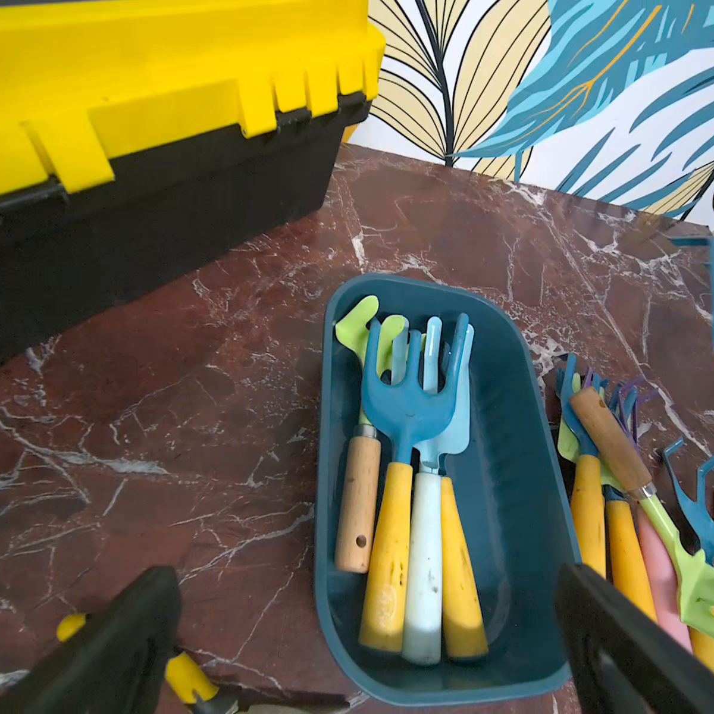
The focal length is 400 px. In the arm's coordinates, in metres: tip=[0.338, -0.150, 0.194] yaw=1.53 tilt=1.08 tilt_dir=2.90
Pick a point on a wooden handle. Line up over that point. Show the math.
Wooden handle: at (361, 477)
Going straight down, the gripper lands at: (265, 612)
Gap right in the picture: about 0.050 m
Gap up in the picture: about 0.072 m
Picture right, in the arm's axes = (cos(yaw), sin(yaw)) = (cos(1.53), sin(1.53)) = (0.041, 0.999)
Picture up, in the arm's axes = (-sin(yaw), cos(yaw)) = (-0.999, 0.041)
Move = gap right * picture right + gap up * picture up = 0.050 * (0.041, 0.999) + 0.072 * (-0.999, 0.041) = (-0.070, 0.053) m
New position = tip + move = (0.338, -0.150) + (-0.070, 0.053) = (0.268, -0.097) m
Length of the move = sqrt((-0.070)^2 + 0.053^2) = 0.088 m
Lined up to begin with (within 0.02 m)? 0.088 >= 0.02, so no
